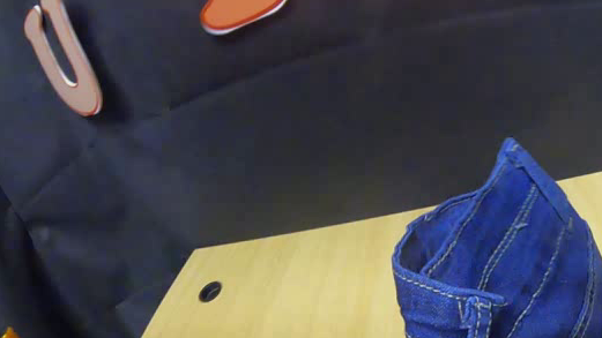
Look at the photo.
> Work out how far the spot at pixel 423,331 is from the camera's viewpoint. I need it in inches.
4.3
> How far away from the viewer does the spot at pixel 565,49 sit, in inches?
13.4
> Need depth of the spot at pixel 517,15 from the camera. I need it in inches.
13.4
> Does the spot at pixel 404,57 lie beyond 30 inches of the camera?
nope
